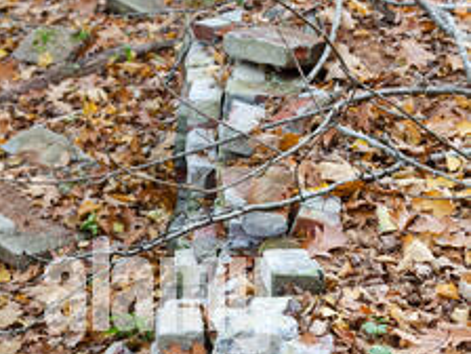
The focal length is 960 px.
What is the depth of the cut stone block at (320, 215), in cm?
394.8
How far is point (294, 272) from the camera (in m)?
3.551
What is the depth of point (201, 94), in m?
5.305
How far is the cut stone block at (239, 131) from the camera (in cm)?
463.3
